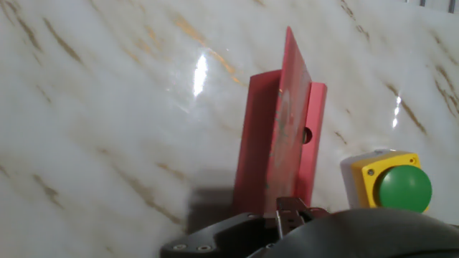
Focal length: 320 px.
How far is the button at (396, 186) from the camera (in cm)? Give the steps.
True size ~ 6.0 cm
Opposite edges: (376, 183), (431, 191)
Size in the image = sqrt((431 - 376)**2 + (191 - 183)**2) = 56 px
Distance from the camera = focal length * true size / size in the image = 320 * 6.0 / 56 = 34.3 cm
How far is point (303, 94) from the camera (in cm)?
35.2
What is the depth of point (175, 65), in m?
0.416
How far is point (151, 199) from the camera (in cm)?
41.3
